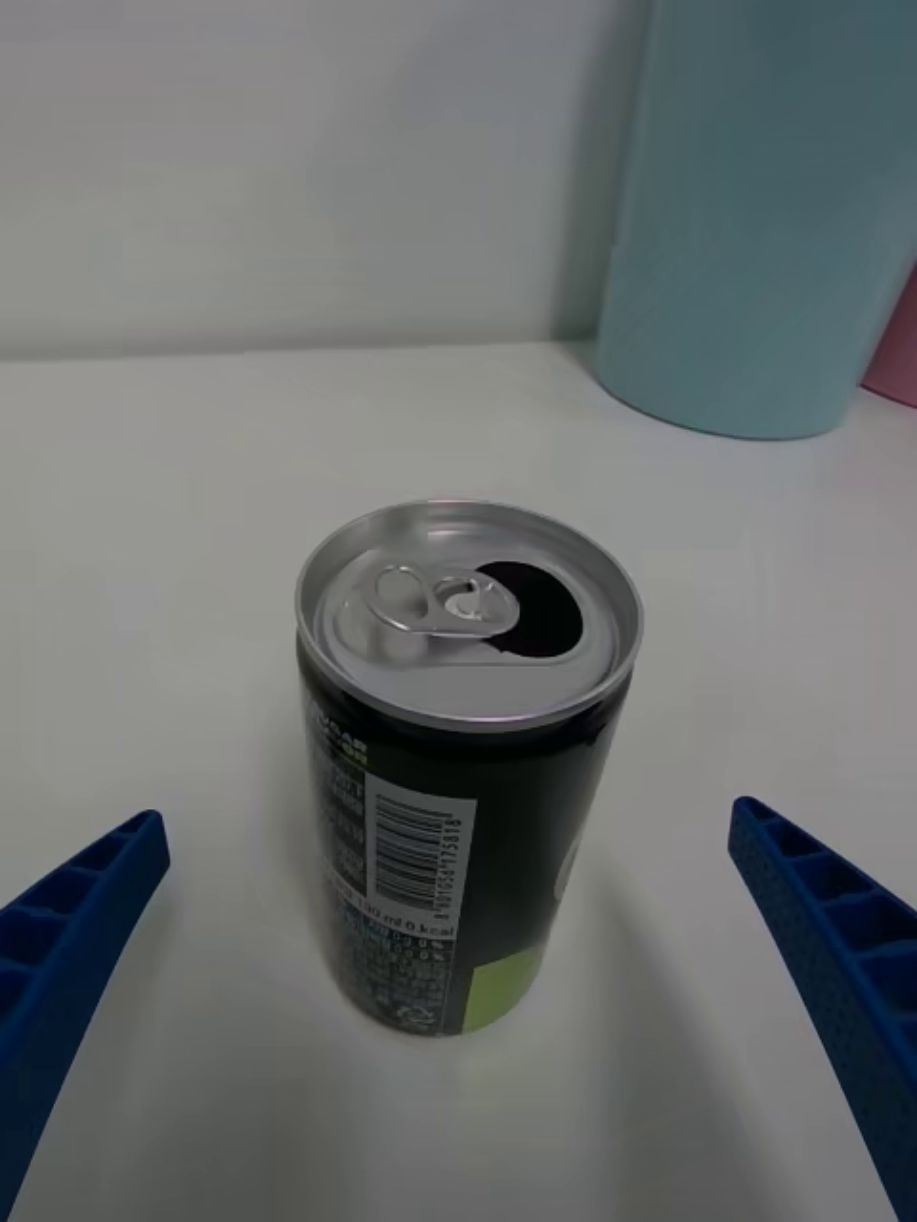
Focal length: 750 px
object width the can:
4.7cm
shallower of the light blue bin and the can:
the can
